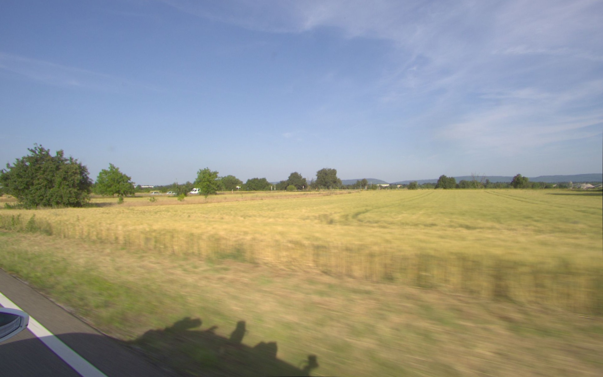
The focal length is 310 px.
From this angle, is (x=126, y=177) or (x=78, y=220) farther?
(x=126, y=177)

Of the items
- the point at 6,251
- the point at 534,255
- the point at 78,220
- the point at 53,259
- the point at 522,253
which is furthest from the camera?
the point at 78,220

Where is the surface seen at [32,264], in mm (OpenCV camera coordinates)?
(-6127, 1536, 7022)

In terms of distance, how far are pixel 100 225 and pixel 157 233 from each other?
385 centimetres

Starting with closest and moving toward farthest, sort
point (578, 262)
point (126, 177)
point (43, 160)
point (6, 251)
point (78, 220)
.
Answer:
point (578, 262) < point (6, 251) < point (78, 220) < point (43, 160) < point (126, 177)

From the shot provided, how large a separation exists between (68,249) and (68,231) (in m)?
4.20

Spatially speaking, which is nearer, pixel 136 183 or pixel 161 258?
pixel 161 258

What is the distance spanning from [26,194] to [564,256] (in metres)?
35.0

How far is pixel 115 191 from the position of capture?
6949 centimetres

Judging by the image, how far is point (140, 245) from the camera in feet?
31.4

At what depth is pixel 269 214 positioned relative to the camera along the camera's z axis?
19.2 meters

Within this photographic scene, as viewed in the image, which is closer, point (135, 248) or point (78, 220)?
point (135, 248)

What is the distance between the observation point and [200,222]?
11.3 m

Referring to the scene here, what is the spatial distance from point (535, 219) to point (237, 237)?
616 inches

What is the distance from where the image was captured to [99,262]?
7072mm

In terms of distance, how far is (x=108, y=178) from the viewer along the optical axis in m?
69.7

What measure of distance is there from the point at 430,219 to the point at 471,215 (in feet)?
13.5

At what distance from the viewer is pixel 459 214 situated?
18.2 m

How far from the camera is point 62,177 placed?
27.0m

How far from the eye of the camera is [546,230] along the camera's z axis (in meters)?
11.4

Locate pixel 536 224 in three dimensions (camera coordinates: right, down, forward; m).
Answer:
(9.65, 1.19, 12.66)

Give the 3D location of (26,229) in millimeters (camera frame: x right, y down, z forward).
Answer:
(-12652, 1561, 14165)

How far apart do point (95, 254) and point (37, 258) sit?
118 centimetres
